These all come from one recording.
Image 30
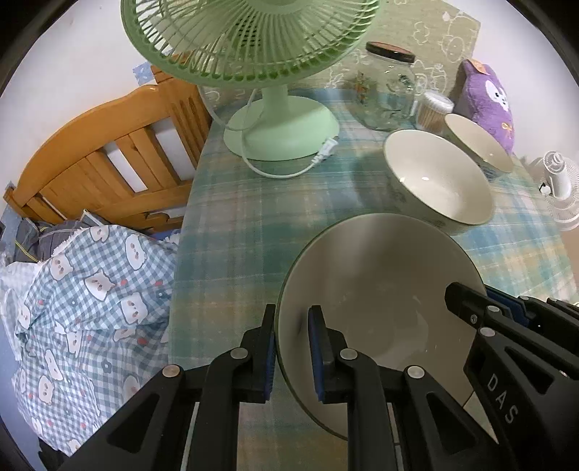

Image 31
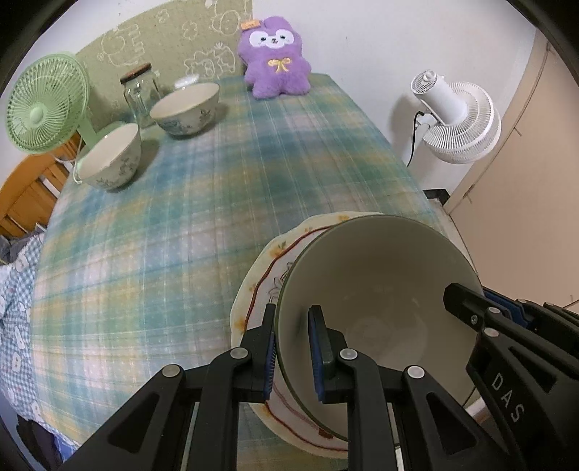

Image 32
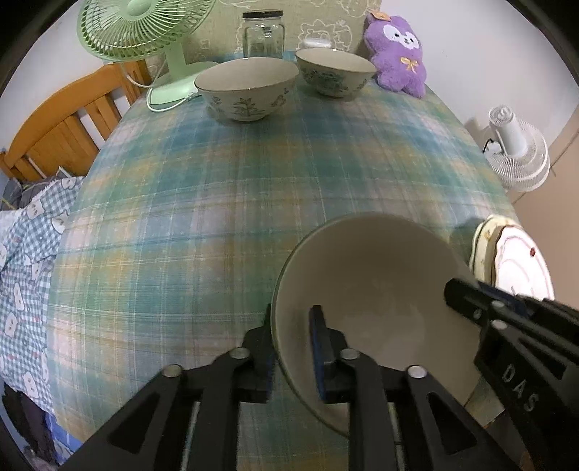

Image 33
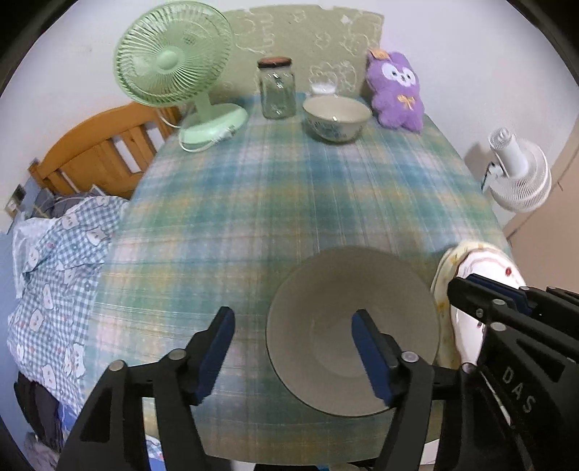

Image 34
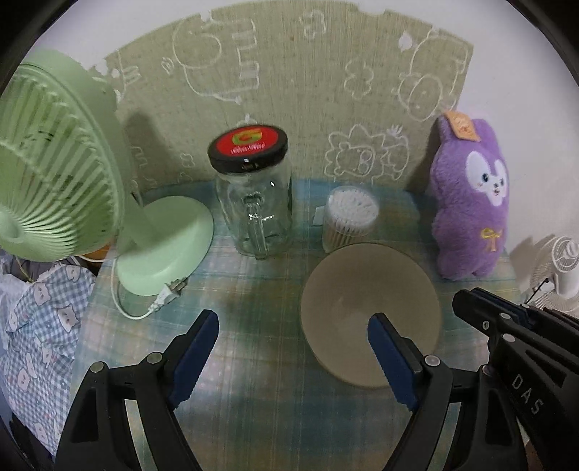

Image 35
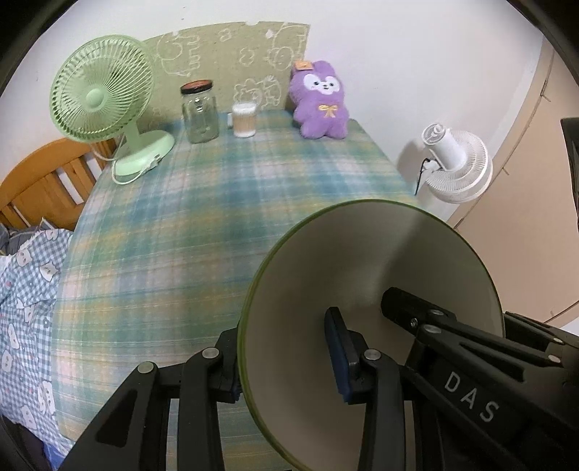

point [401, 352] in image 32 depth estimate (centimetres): 12.6
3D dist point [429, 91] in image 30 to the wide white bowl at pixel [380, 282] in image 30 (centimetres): 35.1
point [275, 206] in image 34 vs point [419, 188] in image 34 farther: point [419, 188] in image 34
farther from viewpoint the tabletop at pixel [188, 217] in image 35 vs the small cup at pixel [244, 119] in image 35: small cup
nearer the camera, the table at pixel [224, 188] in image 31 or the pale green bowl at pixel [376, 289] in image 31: pale green bowl
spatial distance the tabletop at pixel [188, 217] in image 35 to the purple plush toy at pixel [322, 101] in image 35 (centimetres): 38.2
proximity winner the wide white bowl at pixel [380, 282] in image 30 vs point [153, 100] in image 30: wide white bowl at pixel [380, 282] in image 30
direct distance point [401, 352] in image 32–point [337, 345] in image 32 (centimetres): 7.7
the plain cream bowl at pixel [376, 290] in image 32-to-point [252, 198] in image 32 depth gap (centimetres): 6.6
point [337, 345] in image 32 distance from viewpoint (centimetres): 8.2
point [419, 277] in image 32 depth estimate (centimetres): 13.2
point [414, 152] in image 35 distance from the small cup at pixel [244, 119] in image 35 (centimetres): 69.3
